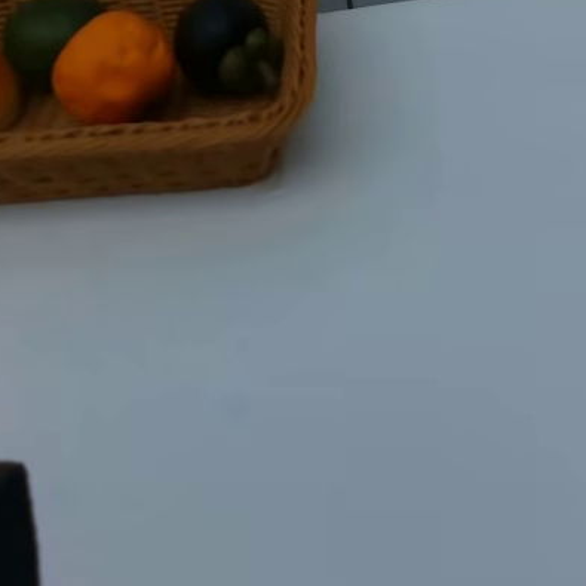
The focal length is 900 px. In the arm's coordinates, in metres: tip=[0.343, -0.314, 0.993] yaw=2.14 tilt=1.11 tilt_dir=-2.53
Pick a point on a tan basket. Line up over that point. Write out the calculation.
Tan basket: at (95, 157)
Where the gripper would land: below the image
Error right in the image ≈ -0.148 m
Error up in the image ≈ 0.316 m
Image right, in the arm's axes = (cos(yaw), sin(yaw)) = (cos(2.14), sin(2.14)) = (-0.539, 0.842)
Image up, in the arm's axes = (-sin(yaw), cos(yaw)) = (-0.842, -0.539)
Move = error right · image right + error up · image up = -0.148 · (-0.539, 0.842) + 0.316 · (-0.842, -0.539) = (-0.186, -0.295) m
Goal = tip + move = (0.343, -0.314) + (-0.186, -0.295) = (0.157, -0.609) m
Length of the move = √((-0.186)² + (-0.295)²) = 0.349 m
Lined up before the move (within 0.02 m)? 0.349 ≥ 0.02, so no
